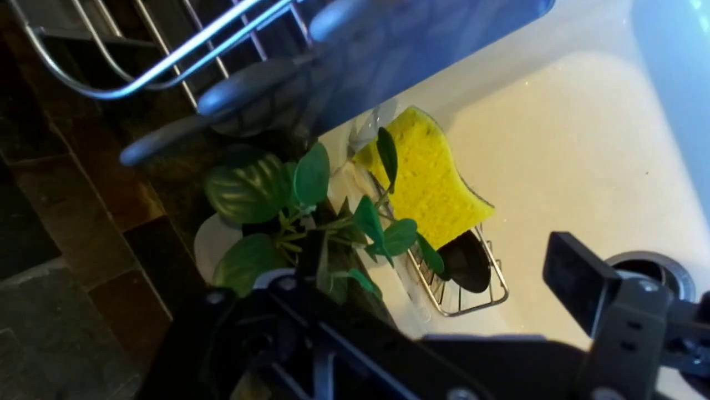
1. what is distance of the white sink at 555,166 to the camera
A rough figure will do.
48 centimeters
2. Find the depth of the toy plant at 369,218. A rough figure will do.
26 centimeters
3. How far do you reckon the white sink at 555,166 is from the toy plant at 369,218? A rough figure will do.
32 centimeters
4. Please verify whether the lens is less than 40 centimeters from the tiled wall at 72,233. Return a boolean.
true
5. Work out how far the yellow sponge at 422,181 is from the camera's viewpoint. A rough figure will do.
35 centimeters
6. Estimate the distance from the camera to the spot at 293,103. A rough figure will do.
28 centimeters
